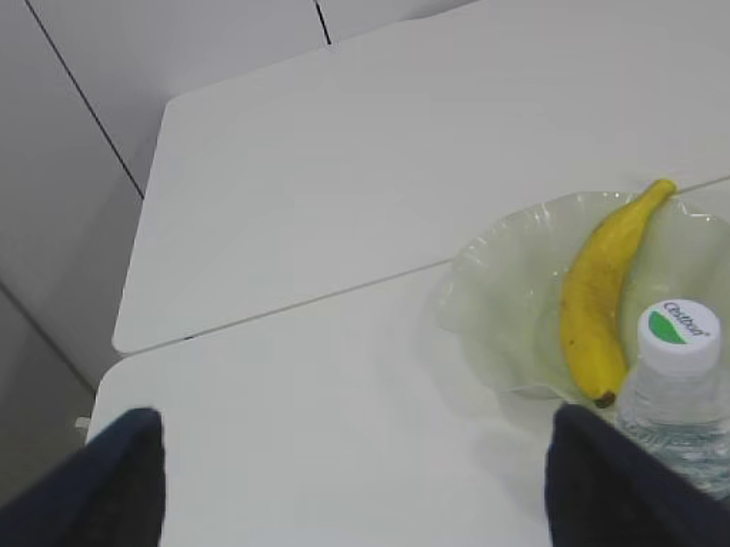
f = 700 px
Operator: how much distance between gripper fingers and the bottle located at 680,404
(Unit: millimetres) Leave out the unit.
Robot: 246
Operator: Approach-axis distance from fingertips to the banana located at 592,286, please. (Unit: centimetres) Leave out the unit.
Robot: 37.7
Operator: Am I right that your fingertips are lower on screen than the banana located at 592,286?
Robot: yes
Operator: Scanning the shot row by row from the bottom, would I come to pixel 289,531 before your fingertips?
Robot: yes
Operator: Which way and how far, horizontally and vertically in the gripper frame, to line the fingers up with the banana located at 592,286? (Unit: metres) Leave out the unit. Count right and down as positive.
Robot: (+0.178, +0.122)
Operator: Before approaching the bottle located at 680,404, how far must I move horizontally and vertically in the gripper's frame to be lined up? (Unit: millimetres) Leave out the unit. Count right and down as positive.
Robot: (+147, +95)
